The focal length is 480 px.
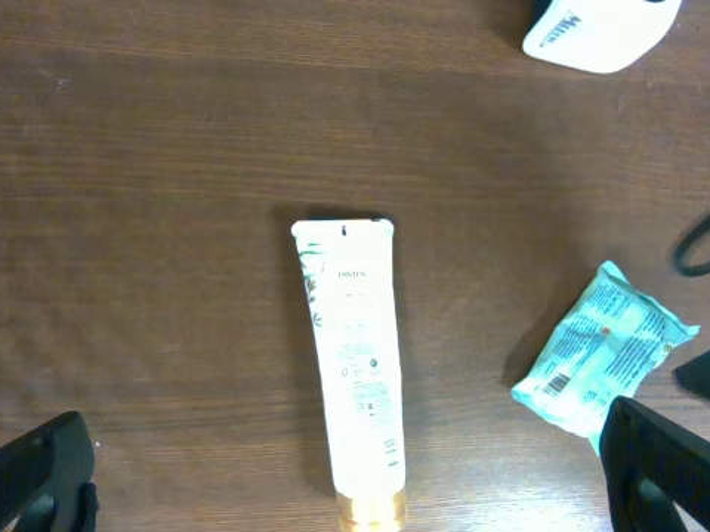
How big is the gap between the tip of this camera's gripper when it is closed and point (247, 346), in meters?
0.263

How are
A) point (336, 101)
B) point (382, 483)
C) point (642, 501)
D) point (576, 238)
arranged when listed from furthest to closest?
point (576, 238), point (336, 101), point (382, 483), point (642, 501)

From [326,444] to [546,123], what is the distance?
306 millimetres

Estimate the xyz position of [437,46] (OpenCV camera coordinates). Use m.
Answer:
(0.064, -0.172, 0.378)

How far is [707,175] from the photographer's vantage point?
41.7 centimetres

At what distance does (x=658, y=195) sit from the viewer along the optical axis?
0.408 meters

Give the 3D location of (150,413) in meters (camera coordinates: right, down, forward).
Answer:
(-0.145, 0.104, 0.333)

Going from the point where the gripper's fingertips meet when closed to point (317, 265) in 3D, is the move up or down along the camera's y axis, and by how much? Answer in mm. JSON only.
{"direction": "up", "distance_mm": 34}

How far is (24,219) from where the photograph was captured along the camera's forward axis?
1.056ft

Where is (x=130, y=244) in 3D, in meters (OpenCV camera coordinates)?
(-0.159, -0.015, 0.334)

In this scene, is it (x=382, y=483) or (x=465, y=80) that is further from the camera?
(x=465, y=80)

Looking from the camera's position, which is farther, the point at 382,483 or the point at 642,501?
the point at 382,483

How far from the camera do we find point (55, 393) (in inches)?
12.68

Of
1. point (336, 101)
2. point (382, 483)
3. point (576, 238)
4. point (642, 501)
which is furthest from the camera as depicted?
point (576, 238)

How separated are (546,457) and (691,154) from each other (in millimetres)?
282

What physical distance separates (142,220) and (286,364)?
146mm

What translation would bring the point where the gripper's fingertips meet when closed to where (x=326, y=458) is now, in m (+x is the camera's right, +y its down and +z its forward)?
(-0.017, 0.109, 0.259)

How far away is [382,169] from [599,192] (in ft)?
0.599

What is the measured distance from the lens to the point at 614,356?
1.184ft

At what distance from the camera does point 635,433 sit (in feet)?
0.268

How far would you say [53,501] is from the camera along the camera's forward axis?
81 millimetres

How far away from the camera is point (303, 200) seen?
356 mm

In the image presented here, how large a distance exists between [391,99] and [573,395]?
0.262 m

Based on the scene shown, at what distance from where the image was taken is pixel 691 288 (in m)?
0.411

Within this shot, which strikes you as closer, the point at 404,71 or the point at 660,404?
the point at 404,71

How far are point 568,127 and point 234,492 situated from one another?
384mm

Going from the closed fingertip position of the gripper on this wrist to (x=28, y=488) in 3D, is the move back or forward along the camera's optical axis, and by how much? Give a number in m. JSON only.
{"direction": "back", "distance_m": 0.021}
